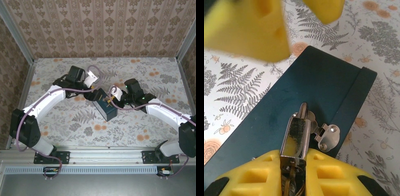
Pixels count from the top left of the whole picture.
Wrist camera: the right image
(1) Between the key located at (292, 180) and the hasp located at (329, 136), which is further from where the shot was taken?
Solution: hasp
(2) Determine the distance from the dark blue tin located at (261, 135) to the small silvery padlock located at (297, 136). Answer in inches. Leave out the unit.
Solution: 1.7
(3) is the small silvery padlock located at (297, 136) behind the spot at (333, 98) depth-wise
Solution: No
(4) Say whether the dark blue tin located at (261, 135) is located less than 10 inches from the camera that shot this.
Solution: Yes
